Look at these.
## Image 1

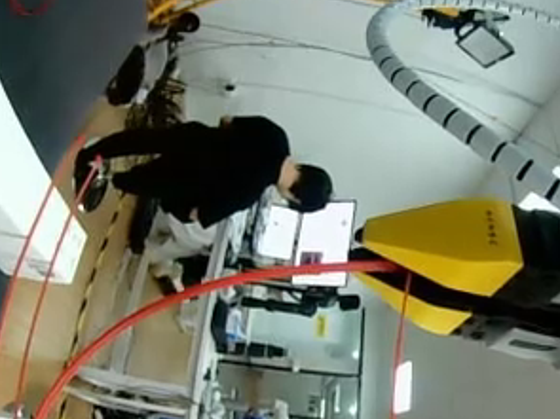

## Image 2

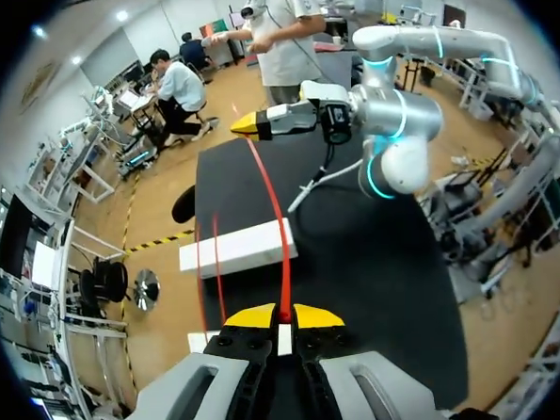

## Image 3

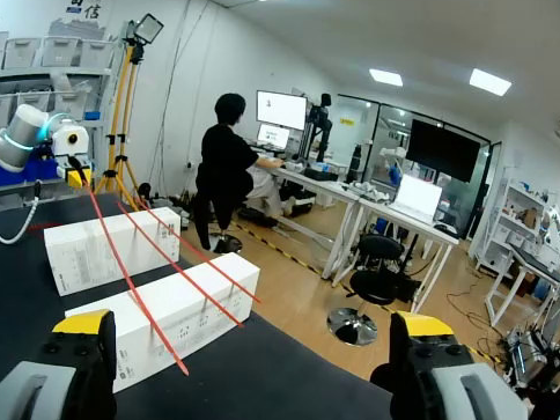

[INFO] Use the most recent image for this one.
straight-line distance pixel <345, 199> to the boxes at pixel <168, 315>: 1.65 m.
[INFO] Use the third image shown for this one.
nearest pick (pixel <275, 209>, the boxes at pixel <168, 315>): The boxes at pixel <168, 315>.
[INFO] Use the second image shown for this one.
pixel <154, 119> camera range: 2.14 m.
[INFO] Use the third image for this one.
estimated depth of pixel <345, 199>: 1.76 m.
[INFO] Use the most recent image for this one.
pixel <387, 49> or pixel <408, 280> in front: Pixel <408, 280>.
